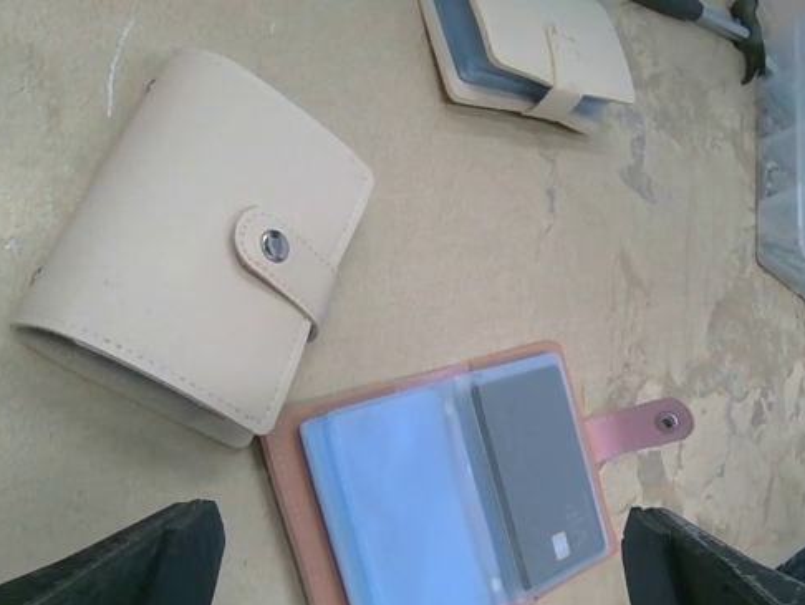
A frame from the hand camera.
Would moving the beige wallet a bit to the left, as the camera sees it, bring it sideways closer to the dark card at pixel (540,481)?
No
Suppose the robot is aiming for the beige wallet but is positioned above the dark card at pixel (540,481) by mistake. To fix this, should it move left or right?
Left
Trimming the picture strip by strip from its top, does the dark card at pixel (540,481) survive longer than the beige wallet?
Yes
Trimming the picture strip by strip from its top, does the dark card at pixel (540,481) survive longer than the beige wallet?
Yes
